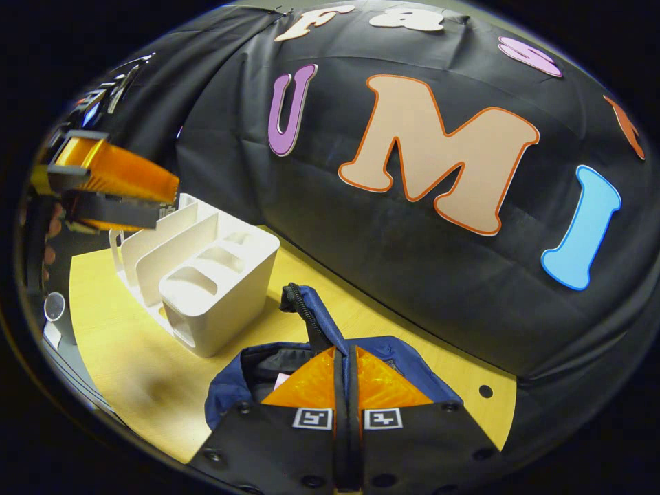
lens-to-spot at column 248, row 236 distance:
0.44 m
lens-to-spot at column 419, row 312 distance:
0.54 m
lens-to-spot at column 381, row 172 distance:
0.44 m
lens-to-spot at column 211, row 192 distance:
0.80 m
lens-to-spot at column 183, row 135 distance:
0.64 m
lens-to-spot at column 511, row 347 distance:
0.38 m
